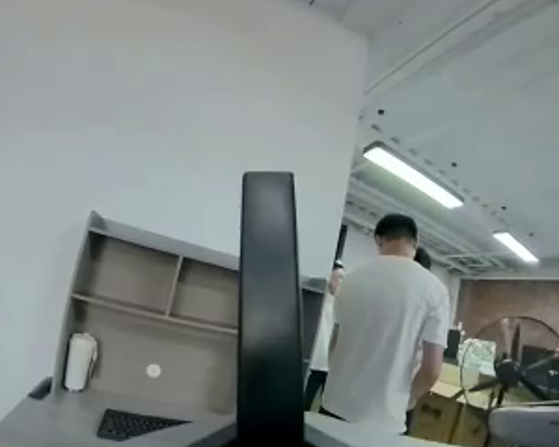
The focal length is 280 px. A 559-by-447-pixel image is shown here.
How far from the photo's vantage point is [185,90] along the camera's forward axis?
1130 mm

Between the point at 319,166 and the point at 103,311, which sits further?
the point at 319,166

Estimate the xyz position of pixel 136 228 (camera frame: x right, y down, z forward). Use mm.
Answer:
(-511, 4, 948)

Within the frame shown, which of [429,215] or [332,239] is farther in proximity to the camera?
[429,215]

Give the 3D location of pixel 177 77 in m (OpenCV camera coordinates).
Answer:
(-0.419, -0.635, 1.128)

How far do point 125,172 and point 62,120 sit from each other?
0.34m

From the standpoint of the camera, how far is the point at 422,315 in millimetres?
934

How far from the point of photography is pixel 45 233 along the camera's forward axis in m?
0.81

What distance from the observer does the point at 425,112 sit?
7.289 ft

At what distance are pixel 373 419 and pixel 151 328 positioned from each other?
88.3cm

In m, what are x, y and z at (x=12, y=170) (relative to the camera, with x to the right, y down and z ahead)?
(-0.963, -0.240, 0.798)

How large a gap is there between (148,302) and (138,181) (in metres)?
0.45

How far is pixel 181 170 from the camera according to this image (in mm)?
1060

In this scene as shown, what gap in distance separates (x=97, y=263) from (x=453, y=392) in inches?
103.78

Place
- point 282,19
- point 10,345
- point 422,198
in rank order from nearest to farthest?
point 10,345, point 282,19, point 422,198

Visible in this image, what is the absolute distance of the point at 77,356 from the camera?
0.72 m

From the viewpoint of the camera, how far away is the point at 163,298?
0.94 m

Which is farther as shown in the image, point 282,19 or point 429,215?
point 429,215

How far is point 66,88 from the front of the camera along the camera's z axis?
929 millimetres

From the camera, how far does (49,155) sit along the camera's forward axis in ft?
2.84

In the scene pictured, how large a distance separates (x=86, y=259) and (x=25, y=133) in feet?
1.89

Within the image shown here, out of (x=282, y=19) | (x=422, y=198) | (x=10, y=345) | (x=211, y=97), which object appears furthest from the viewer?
(x=422, y=198)

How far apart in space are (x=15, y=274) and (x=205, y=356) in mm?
761
